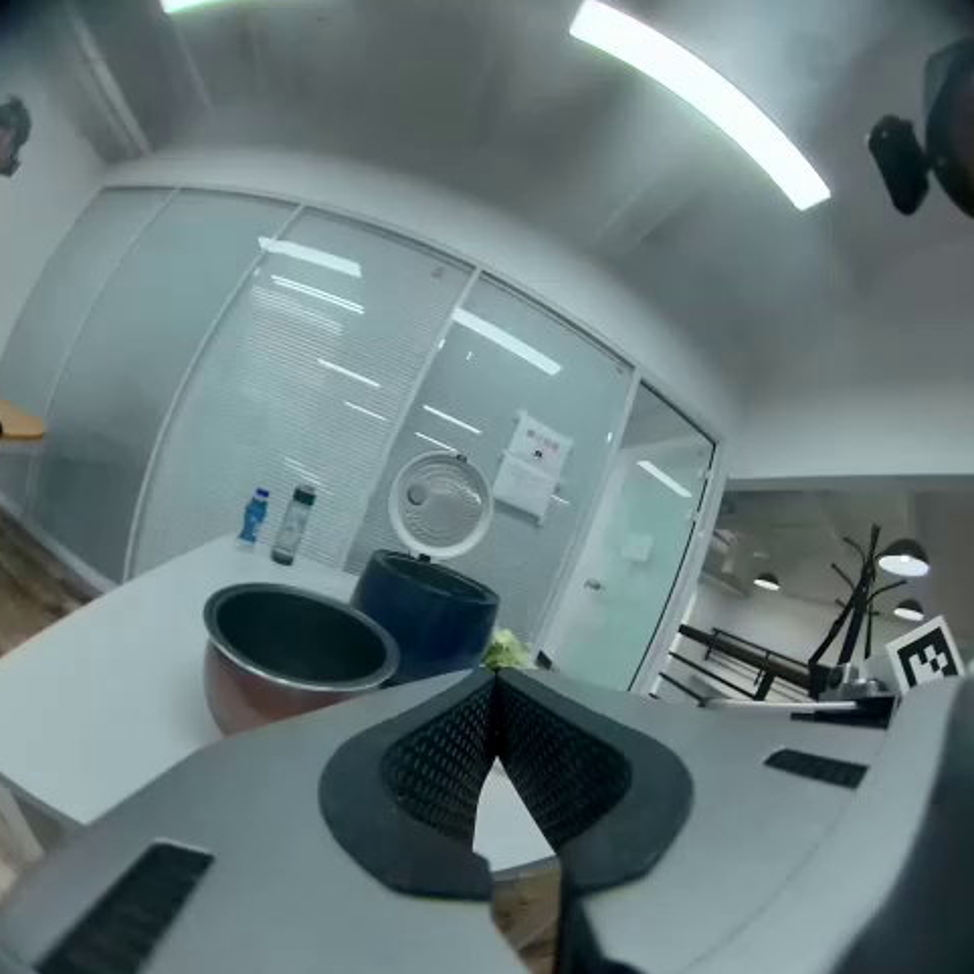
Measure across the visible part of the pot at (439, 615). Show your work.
Actual size ≈ 25.1 cm
Opposite edges: (353, 601), (486, 650)
Apparent size = √((486 - 353)² + (650 - 601)²) = 142 px
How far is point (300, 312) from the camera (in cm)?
117.3
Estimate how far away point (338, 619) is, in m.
0.413
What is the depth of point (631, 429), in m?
1.836
